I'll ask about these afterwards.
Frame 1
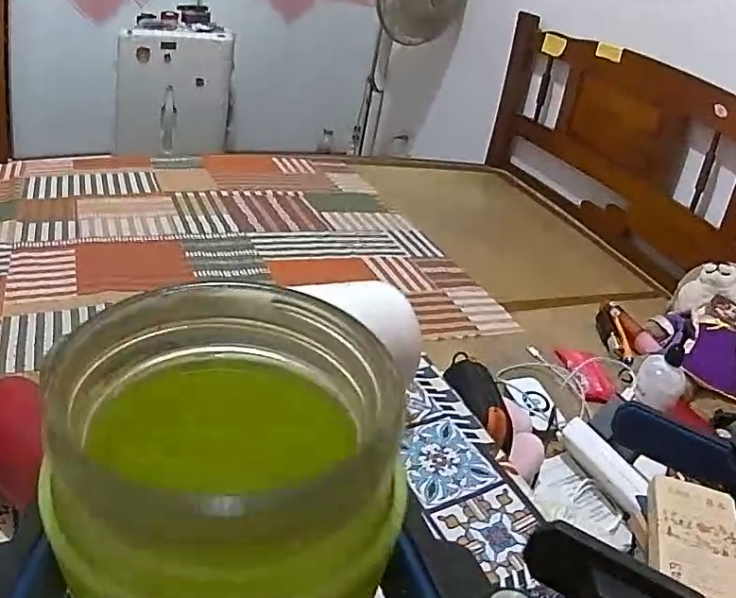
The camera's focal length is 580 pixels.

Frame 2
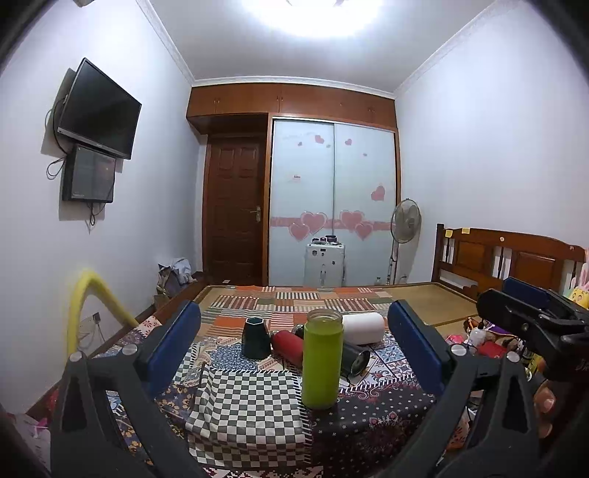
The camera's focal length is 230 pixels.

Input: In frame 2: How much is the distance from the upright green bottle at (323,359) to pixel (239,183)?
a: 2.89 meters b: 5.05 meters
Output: a
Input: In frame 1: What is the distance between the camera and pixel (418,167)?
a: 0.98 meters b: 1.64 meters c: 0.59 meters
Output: b
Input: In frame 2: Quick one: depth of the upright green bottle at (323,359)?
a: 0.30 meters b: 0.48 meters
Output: a
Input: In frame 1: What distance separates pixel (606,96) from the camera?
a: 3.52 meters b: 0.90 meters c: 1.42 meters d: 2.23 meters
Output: c
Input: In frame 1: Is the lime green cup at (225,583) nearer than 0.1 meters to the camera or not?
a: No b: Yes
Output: b
